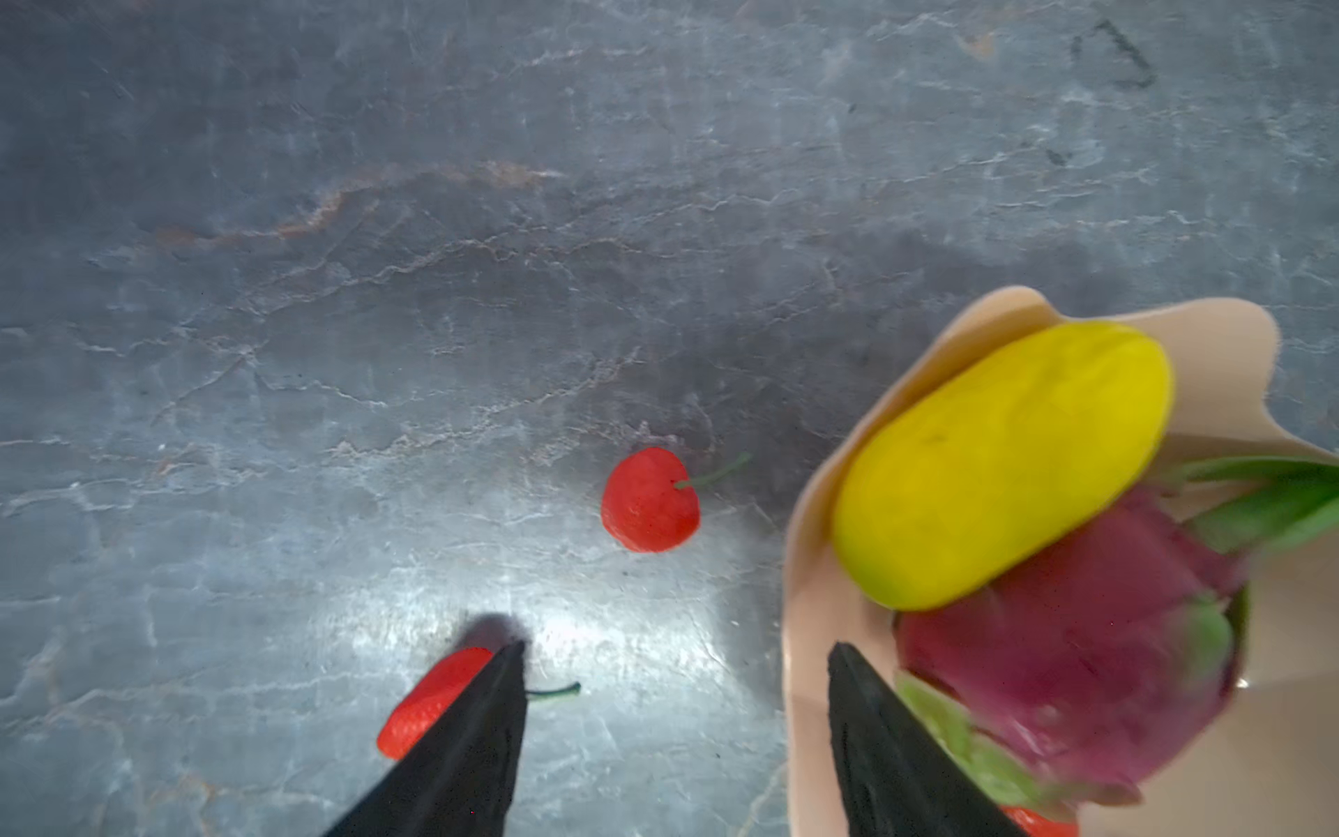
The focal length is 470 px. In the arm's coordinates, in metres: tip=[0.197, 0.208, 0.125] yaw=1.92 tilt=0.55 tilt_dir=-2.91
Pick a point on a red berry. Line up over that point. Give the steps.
Red berry: at (648, 513)
Going straight down, the gripper lands at: (654, 561)
Offset right in the picture ≈ -0.003 m
Offset up in the picture ≈ 0.018 m
Picture right, in the arm's axes = (cos(yaw), sin(yaw)) = (cos(1.92), sin(1.92)) = (-0.342, 0.940)
Picture up, in the arm's axes = (-sin(yaw), cos(yaw)) = (-0.940, -0.342)
Move = offset right × picture right + offset up × picture up = -0.003 × (-0.342, 0.940) + 0.018 × (-0.940, -0.342) = (-0.016, -0.009) m
Target = tip + move = (0.197, 0.208) + (-0.016, -0.009) = (0.181, 0.199) m
Distance to move = √((-0.016)² + (-0.009)²) = 0.018 m
Lined up before moving (within 0.02 m)? 0.018 < 0.02, so yes
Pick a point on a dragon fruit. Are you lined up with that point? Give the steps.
Dragon fruit: at (1067, 675)
Going straight down, the gripper lands at: (654, 561)
Offset right in the picture ≈ 0.115 m
Offset up in the picture ≈ -0.020 m
Picture right, in the arm's axes = (cos(yaw), sin(yaw)) = (cos(1.92), sin(1.92)) = (-0.342, 0.940)
Picture up, in the arm's axes = (-sin(yaw), cos(yaw)) = (-0.940, -0.342)
Move = offset right × picture right + offset up × picture up = 0.115 × (-0.342, 0.940) + (-0.020) × (-0.940, -0.342) = (-0.021, 0.115) m
Target = tip + move = (0.197, 0.208) + (-0.021, 0.115) = (0.176, 0.323) m
Distance to move = √((-0.021)² + 0.115²) = 0.117 m
Lined up (within 0.02 m)? 0.117 ≥ 0.02, so no
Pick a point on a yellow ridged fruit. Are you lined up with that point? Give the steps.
Yellow ridged fruit: at (1011, 455)
Going straight down, the gripper lands at: (654, 561)
Offset right in the picture ≈ 0.094 m
Offset up in the picture ≈ 0.039 m
Picture right, in the arm's axes = (cos(yaw), sin(yaw)) = (cos(1.92), sin(1.92)) = (-0.342, 0.940)
Picture up, in the arm's axes = (-sin(yaw), cos(yaw)) = (-0.940, -0.342)
Move = offset right × picture right + offset up × picture up = 0.094 × (-0.342, 0.940) + 0.039 × (-0.940, -0.342) = (-0.069, 0.075) m
Target = tip + move = (0.197, 0.208) + (-0.069, 0.075) = (0.128, 0.283) m
Distance to move = √((-0.069)² + 0.075²) = 0.102 m
Lined up (within 0.02 m)? 0.102 ≥ 0.02, so no
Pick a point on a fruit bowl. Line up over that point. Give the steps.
Fruit bowl: at (1229, 344)
Going straight down, the gripper lands at: (654, 561)
Offset right in the picture ≈ 0.205 m
Offset up in the picture ≈ 0.074 m
Picture right, in the arm's axes = (cos(yaw), sin(yaw)) = (cos(1.92), sin(1.92)) = (-0.342, 0.940)
Picture up, in the arm's axes = (-sin(yaw), cos(yaw)) = (-0.940, -0.342)
Move = offset right × picture right + offset up × picture up = 0.205 × (-0.342, 0.940) + 0.074 × (-0.940, -0.342) = (-0.140, 0.167) m
Target = tip + move = (0.197, 0.208) + (-0.140, 0.167) = (0.057, 0.375) m
Distance to move = √((-0.140)² + 0.167²) = 0.218 m
Lined up before moving (within 0.02 m)? 0.218 ≥ 0.02, so no
